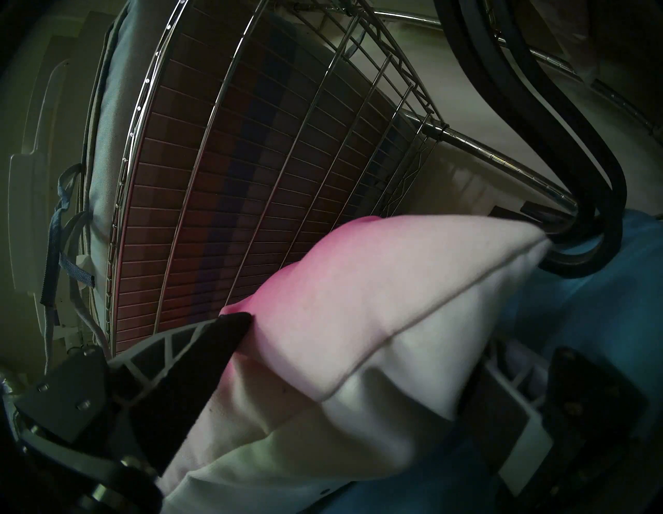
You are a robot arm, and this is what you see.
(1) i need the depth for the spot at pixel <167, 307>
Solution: 11.0 inches
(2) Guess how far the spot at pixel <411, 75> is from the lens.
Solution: 12.4 inches
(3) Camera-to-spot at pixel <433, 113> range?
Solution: 17.2 inches
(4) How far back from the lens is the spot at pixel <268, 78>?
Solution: 8.2 inches
